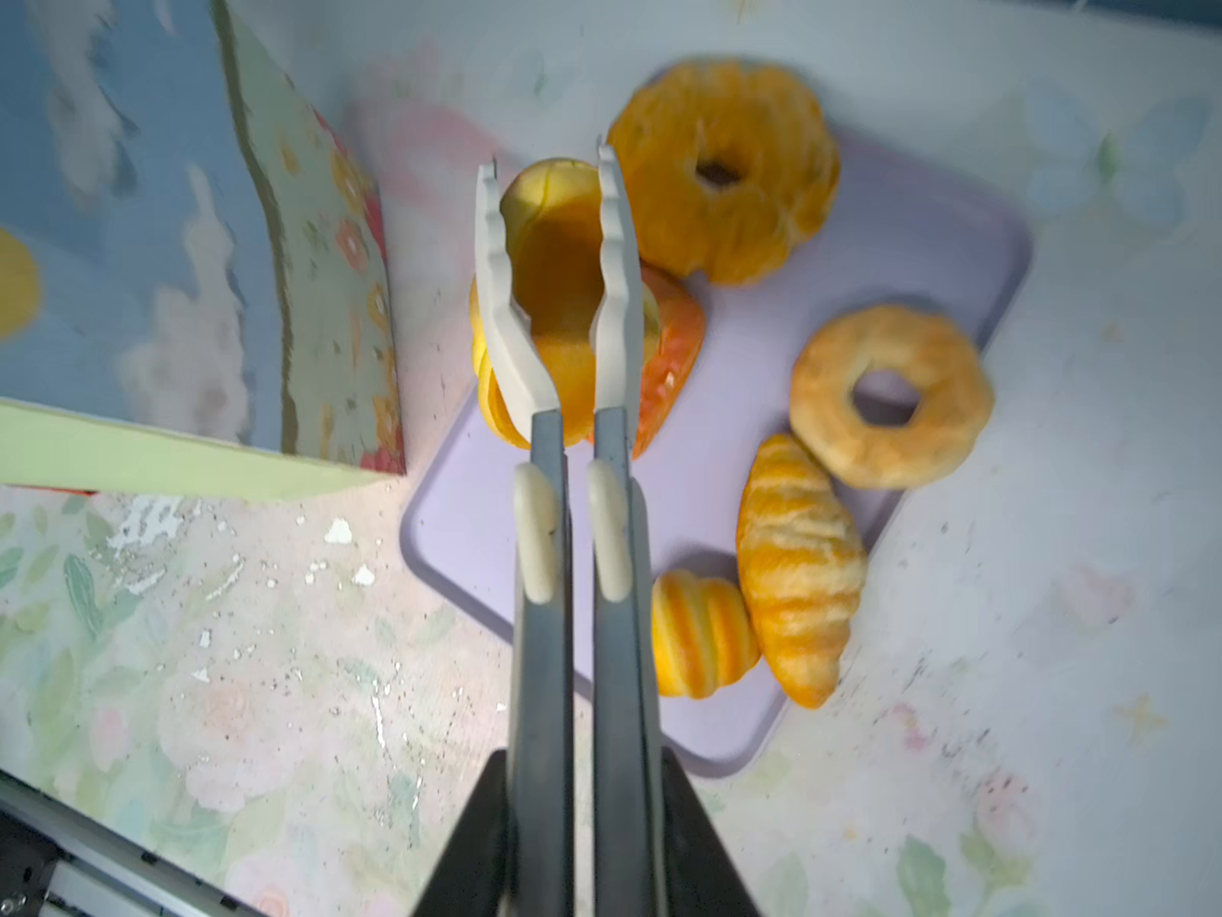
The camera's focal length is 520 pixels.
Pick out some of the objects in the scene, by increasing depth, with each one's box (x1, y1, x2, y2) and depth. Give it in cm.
1. orange toy bread: [736, 434, 866, 708]; 27.2 cm
2. orange toy bread: [652, 570, 761, 698]; 28.4 cm
3. toy donut: [790, 304, 994, 489]; 29.5 cm
4. toy donut: [608, 60, 839, 284]; 32.4 cm
5. purple tray: [401, 131, 1032, 776]; 33.4 cm

